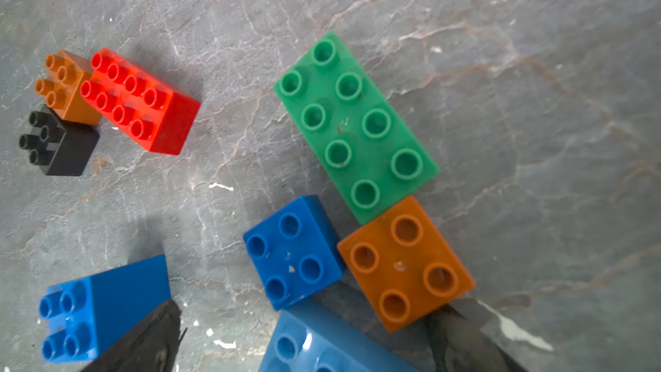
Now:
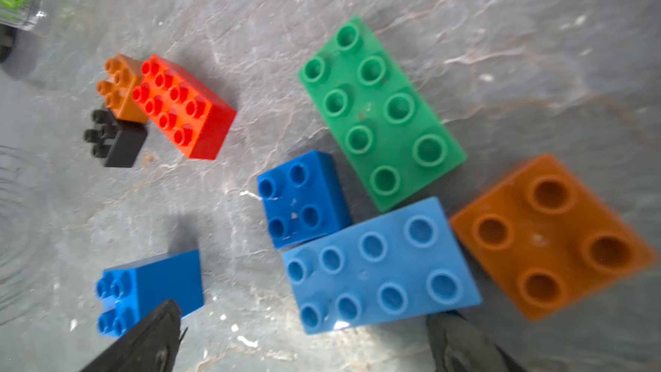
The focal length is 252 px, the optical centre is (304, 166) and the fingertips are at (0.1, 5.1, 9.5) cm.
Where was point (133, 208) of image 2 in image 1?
[83, 220]
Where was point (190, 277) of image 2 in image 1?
[156, 285]
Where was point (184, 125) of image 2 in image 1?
[142, 117]
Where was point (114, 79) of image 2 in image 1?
[58, 76]
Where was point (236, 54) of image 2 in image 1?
[197, 45]
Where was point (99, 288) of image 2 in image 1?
[43, 306]
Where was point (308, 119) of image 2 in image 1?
[276, 103]
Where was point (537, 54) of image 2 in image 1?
[475, 27]
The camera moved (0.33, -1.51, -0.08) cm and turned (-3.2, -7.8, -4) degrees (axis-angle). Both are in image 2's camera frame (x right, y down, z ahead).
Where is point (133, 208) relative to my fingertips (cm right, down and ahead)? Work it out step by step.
Match in image 1: (83, 220)
Lens distortion: small
Corrected for the turn = (83, 220) rotated by (3.2, 7.8, 4) degrees = (137, 188)
Disparity in y = 188 − 208 = -20 px
Pixels from centre = 188 − 166 = 22 px
Depth = (focal length × move down − pixels from centre × move ahead) ÷ disparity = (252 × (-1.51) − 22 × (-0.08)) ÷ (-20) = (-380.52 − (-1.76)) ÷ (-20) = -378.76 ÷ (-20) = 18.9 cm
Right of the camera ≈ -12.8 cm
Down from the camera ≈ 2.9 cm
Offset = (right, down, depth) − fingertips = (-12.8, 2.9, 18.9) − (0.1, 5.1, 9.5) = (-12.9, -2.2, 9.4) cm
If I closed now, would that point be between the fingertips? no
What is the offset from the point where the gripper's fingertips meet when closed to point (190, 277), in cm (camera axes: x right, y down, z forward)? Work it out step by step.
Match in image 1: (156, 285)
Lens distortion: small
Corrected for the turn = (156, 285) rotated by (3.2, 7.8, 4) degrees = (195, 253)
Disparity in y = 253 − 277 = -24 px
Pixels from centre = 253 − 166 = 87 px
Depth = (focal length × move down − pixels from centre × move ahead) ÷ disparity = (252 × (-1.51) − 87 × (-0.08)) ÷ (-24) = (-380.52 − (-6.96)) ÷ (-24) = -373.56 ÷ (-24) = 15.6 cm
Right of the camera ≈ -7.0 cm
Down from the camera ≈ 6.4 cm
Offset = (right, down, depth) − fingertips = (-7.0, 6.4, 15.6) − (0.1, 5.1, 9.5) = (-7.1, 1.3, 6.1) cm
If I closed now, would that point be between the fingertips? no
